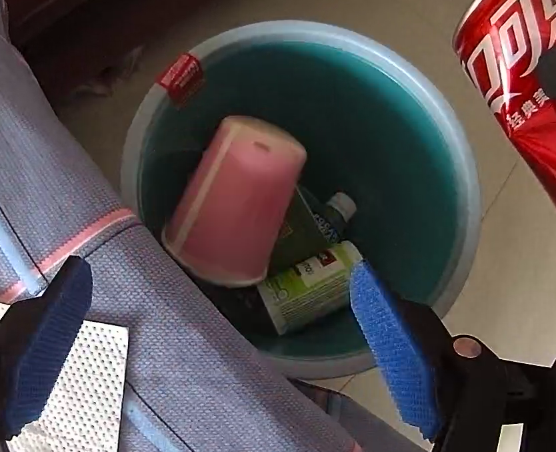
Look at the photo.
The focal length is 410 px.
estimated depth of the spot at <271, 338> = 12.4 in.
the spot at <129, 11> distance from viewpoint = 18.9 in.
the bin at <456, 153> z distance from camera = 10.5 in.
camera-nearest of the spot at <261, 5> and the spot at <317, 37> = The spot at <317, 37>.
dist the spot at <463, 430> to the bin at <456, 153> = 9.5 in.
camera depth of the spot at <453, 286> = 9.5 in.
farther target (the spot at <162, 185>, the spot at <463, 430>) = The spot at <162, 185>.
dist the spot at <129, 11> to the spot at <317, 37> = 13.9 in.
